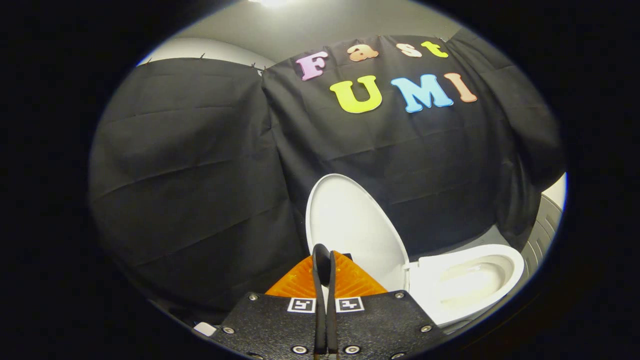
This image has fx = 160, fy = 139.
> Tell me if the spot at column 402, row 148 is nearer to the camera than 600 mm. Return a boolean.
false
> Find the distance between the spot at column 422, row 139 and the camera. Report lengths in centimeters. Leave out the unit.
81
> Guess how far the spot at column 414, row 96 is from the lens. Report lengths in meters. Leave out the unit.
0.76
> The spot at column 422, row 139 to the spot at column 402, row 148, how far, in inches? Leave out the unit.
6
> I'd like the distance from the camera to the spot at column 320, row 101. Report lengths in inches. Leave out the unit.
35
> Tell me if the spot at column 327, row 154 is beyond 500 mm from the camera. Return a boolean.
true
